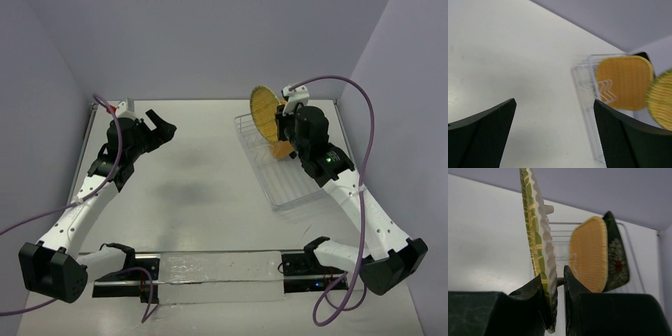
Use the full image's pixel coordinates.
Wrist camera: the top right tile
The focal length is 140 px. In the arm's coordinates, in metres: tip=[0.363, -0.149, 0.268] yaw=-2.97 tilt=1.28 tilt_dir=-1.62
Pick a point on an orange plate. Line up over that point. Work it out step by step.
Orange plate: at (625, 82)
Spot straight below the gripper: (496, 117)
Error right in the image ≈ 0.392 m
Error up in the image ≈ 0.142 m
Image right, in the arm's axes = (cos(yaw), sin(yaw)) = (cos(-2.97), sin(-2.97)) = (-0.985, -0.171)
Image up, in the arm's axes = (-sin(yaw), cos(yaw)) = (0.171, -0.985)
Move = error right × image right + error up × image up = 0.392 × (-0.985, -0.171) + 0.142 × (0.171, -0.985) = (-0.362, -0.207) m
Target = tip + move = (0.363, -0.149) + (-0.362, -0.207) = (0.001, -0.356) m
Distance to move = √((-0.362)² + (-0.207)²) = 0.417 m
Lined up before moving (within 0.02 m)? 0.417 ≥ 0.02, so no
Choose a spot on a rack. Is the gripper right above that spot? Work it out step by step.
Rack: at (588, 105)
Spot straight below the gripper: (496, 117)
Error right in the image ≈ 0.337 m
Error up in the image ≈ 0.069 m
Image right, in the arm's axes = (cos(yaw), sin(yaw)) = (cos(-2.97), sin(-2.97)) = (-0.985, -0.171)
Image up, in the arm's axes = (-sin(yaw), cos(yaw)) = (0.171, -0.985)
Move = error right × image right + error up × image up = 0.337 × (-0.985, -0.171) + 0.069 × (0.171, -0.985) = (-0.320, -0.126) m
Target = tip + move = (0.363, -0.149) + (-0.320, -0.126) = (0.043, -0.275) m
Distance to move = √((-0.320)² + (-0.126)²) = 0.344 m
Lined up (within 0.02 m)? 0.344 ≥ 0.02, so no
